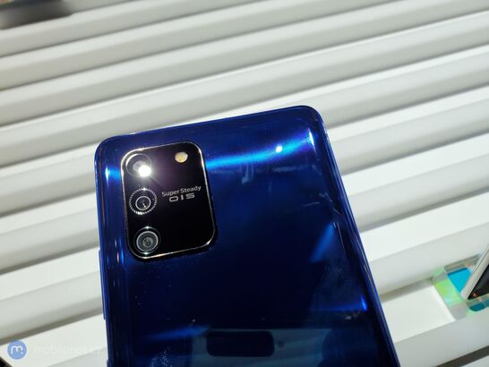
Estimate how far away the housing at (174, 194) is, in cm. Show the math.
Edge pixels: (157, 146), (174, 254)
Real size: about 3.3 cm
Size in pixels = sqrt((174 - 157)^2 + (254 - 146)^2) = 109 px
Focal length: about 370 px
Distance = focal length * real size / size in pixels = 370 * 3.3 / 109 = 11.2 cm
